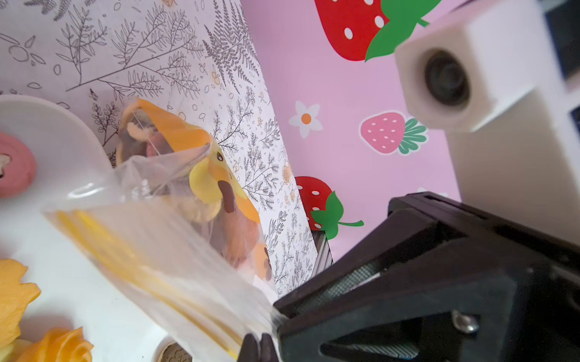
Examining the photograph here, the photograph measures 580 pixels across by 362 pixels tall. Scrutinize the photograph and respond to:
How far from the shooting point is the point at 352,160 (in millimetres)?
485

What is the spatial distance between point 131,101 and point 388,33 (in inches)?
13.80

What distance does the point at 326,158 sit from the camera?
498 mm

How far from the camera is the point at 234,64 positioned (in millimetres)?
323

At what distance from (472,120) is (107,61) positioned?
0.211 meters

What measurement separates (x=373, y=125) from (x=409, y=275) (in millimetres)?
386

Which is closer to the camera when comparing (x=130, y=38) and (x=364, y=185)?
(x=130, y=38)

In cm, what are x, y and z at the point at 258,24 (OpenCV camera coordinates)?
(-5.4, -23.5, 42.4)

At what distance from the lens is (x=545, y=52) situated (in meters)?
0.072

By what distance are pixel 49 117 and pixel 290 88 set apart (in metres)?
0.370

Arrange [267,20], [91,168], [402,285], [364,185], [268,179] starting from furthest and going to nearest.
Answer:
[364,185] > [267,20] > [268,179] > [91,168] > [402,285]

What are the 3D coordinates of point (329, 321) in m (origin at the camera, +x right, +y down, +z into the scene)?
(0.013, 0.047, 0.090)

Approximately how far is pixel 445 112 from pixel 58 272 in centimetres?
19.2

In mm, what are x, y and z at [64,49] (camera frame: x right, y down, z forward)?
(-139, -76, 146)

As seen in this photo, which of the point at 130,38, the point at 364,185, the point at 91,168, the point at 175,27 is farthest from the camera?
the point at 364,185

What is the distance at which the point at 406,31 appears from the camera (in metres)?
0.379

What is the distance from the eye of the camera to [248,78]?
351 millimetres

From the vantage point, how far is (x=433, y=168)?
450 millimetres

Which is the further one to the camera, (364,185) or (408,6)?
(364,185)

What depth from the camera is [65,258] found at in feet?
0.421

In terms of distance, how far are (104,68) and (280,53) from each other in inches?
12.38

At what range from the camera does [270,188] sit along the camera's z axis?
1.205ft

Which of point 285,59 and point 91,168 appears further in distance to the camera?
point 285,59
